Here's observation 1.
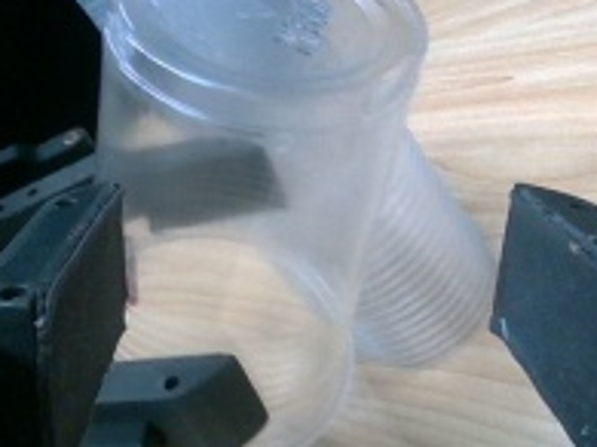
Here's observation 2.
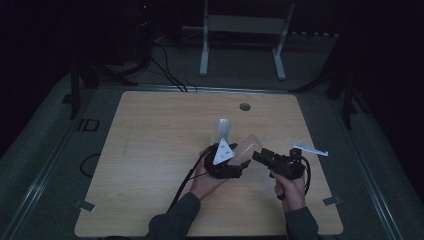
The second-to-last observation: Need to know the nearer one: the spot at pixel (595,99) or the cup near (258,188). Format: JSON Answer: {"estimate": "cup near (258,188)"}
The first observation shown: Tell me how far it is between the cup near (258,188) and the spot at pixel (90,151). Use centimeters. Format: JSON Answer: {"estimate_cm": 8.2}
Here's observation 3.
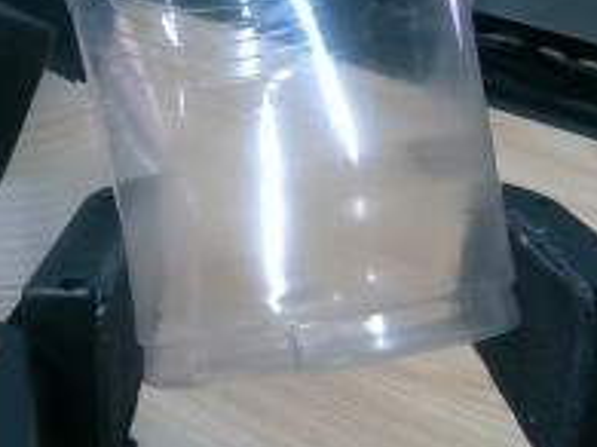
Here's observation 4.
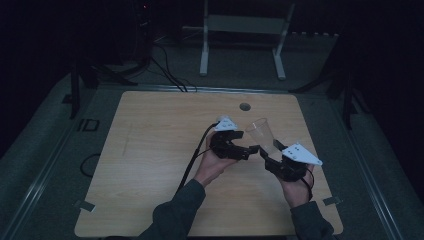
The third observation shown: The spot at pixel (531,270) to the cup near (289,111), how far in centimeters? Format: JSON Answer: {"estimate_cm": 3.6}
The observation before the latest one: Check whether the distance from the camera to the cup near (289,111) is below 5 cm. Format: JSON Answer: {"estimate": false}
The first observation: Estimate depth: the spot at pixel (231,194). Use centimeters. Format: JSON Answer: {"estimate_cm": 13.2}
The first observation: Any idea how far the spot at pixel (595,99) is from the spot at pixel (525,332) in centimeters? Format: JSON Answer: {"estimate_cm": 23.8}
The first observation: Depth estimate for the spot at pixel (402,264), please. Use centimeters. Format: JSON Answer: {"estimate_cm": 23.6}
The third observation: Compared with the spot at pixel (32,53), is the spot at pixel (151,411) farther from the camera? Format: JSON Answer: {"estimate": true}
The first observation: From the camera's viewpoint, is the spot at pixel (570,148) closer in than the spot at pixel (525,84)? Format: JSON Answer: {"estimate": true}
